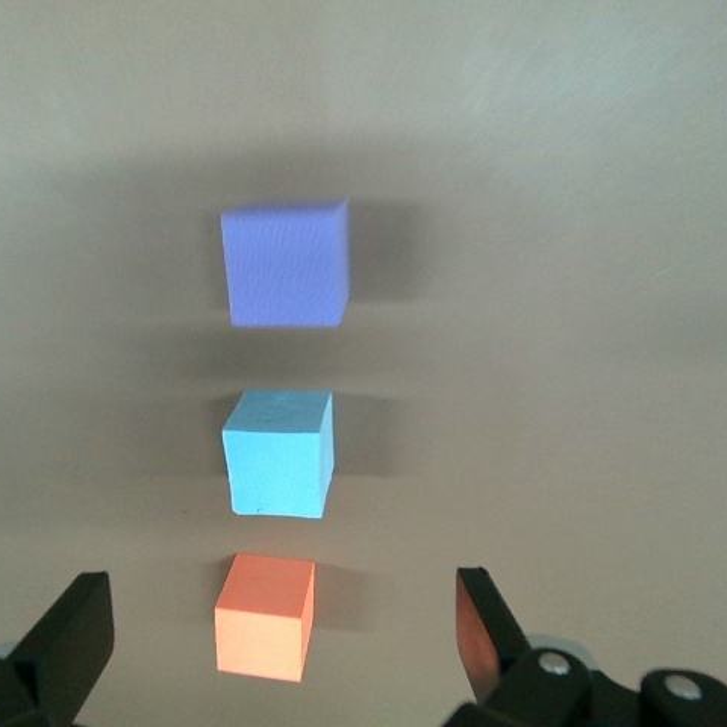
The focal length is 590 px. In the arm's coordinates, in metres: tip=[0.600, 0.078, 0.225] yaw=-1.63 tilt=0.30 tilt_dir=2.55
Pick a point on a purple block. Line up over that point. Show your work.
Purple block: at (285, 267)
Going straight down, the gripper lands at: (357, 330)
Gap right in the image ≈ -0.031 m
Gap up in the image ≈ 0.053 m
Image right, in the arm's axes = (cos(yaw), sin(yaw)) = (cos(-1.63), sin(-1.63)) = (-0.059, -0.998)
Image up, in the arm's axes = (-sin(yaw), cos(yaw)) = (0.998, -0.059)
Move = gap right * image right + gap up * image up = -0.031 * (-0.059, -0.998) + 0.053 * (0.998, -0.059) = (0.055, 0.028) m
Goal = tip + move = (0.600, 0.078) + (0.055, 0.028) = (0.655, 0.106) m
Length of the move = sqrt(0.055^2 + 0.028^2) = 0.062 m
Already lined up (within 0.02 m)? 0.062 >= 0.02, so no
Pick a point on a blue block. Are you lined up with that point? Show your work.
Blue block: at (276, 452)
Going straight down, the gripper lands at: (357, 330)
Gap right in the image ≈ -0.042 m
Gap up in the image ≈ -0.058 m
Image right, in the arm's axes = (cos(yaw), sin(yaw)) = (cos(-1.63), sin(-1.63)) = (-0.059, -0.998)
Image up, in the arm's axes = (-sin(yaw), cos(yaw)) = (0.998, -0.059)
Move = gap right * image right + gap up * image up = -0.042 * (-0.059, -0.998) + (-0.058) * (0.998, -0.059) = (-0.055, 0.045) m
Goal = tip + move = (0.600, 0.078) + (-0.055, 0.045) = (0.545, 0.123) m
Length of the move = sqrt((-0.055)^2 + 0.045^2) = 0.071 m
Lined up (within 0.02 m)? 0.071 >= 0.02, so no
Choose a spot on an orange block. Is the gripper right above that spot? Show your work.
Orange block: at (267, 617)
Going straight down, the gripper lands at: (357, 330)
Gap right in the image ≈ -0.055 m
Gap up in the image ≈ -0.190 m
Image right, in the arm's axes = (cos(yaw), sin(yaw)) = (cos(-1.63), sin(-1.63)) = (-0.059, -0.998)
Image up, in the arm's axes = (-sin(yaw), cos(yaw)) = (0.998, -0.059)
Move = gap right * image right + gap up * image up = -0.055 * (-0.059, -0.998) + (-0.190) * (0.998, -0.059) = (-0.186, 0.066) m
Goal = tip + move = (0.600, 0.078) + (-0.186, 0.066) = (0.414, 0.144) m
Length of the move = sqrt((-0.186)^2 + 0.066^2) = 0.197 m
Lined up (within 0.02 m)? 0.197 >= 0.02, so no
